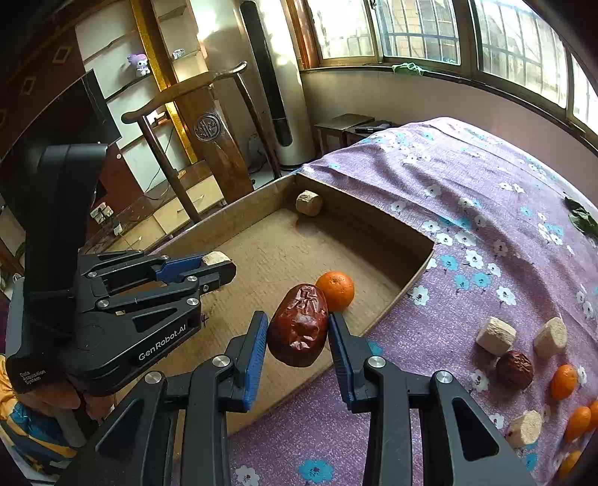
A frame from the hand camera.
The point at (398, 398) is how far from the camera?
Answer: About 2.2 inches.
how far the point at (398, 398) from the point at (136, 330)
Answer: About 4.5 inches.
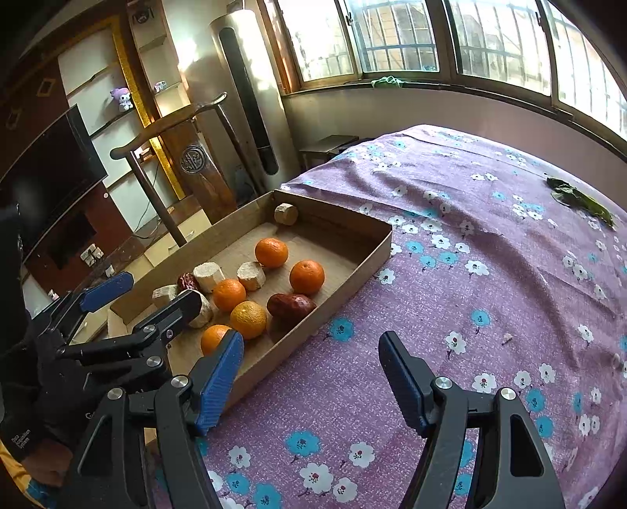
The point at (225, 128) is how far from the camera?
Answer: About 28.8 inches.
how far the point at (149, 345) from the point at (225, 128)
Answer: About 34.4 inches.
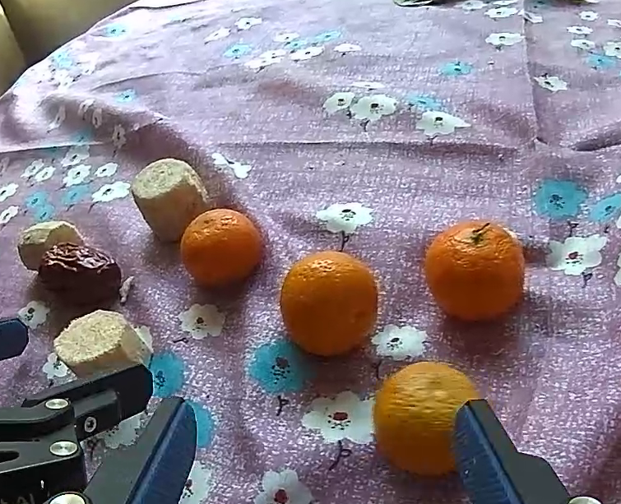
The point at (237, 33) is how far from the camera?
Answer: About 17.8 inches.
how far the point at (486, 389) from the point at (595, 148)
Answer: About 5.6 inches.
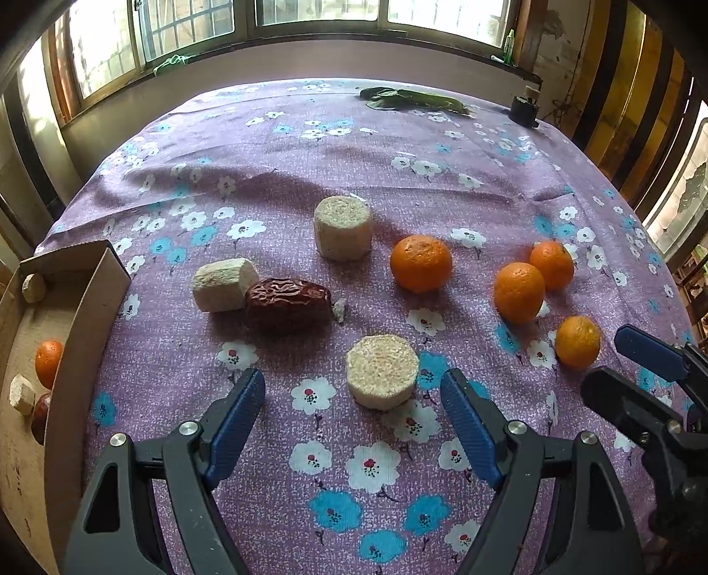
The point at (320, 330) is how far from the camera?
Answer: About 5.6 inches.
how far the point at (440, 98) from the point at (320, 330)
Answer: About 17.2 inches.
